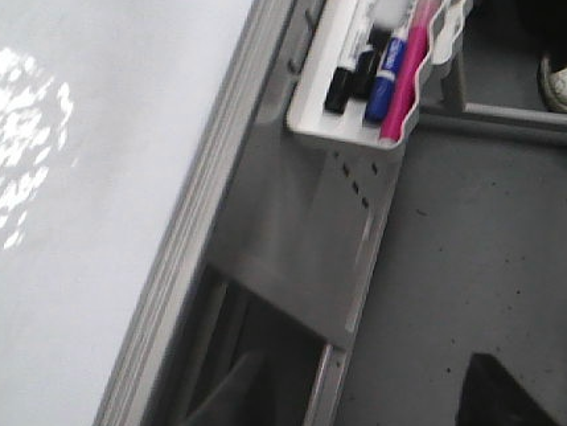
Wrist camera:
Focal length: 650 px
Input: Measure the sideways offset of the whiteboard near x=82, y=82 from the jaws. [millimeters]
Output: Around 111 mm left.
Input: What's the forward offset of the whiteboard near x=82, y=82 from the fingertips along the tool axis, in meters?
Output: 0.168 m forward.
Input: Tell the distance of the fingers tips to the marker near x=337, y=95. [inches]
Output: The fingertips are 14.6 in from the marker near x=337, y=95.
